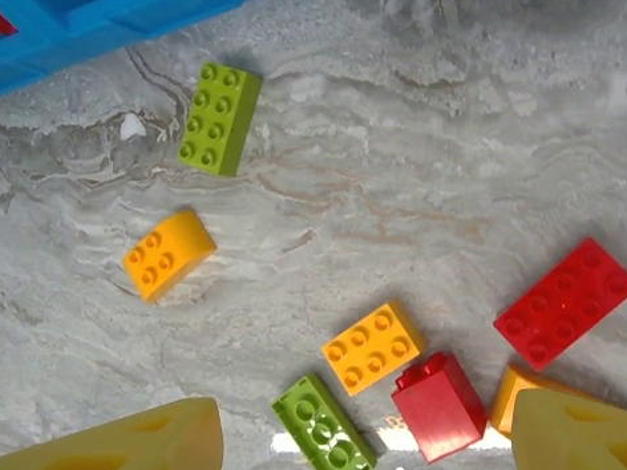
If I wanted my jaws lined up with the loose bricks at [373, 347], how far would I slide sideways?
Answer:
7 millimeters to the right
Is the loose bricks at [373, 347] beyond where the jaws end up after a 400 millimeters advance along their pointing direction?
A. No B. Yes
Answer:
A.
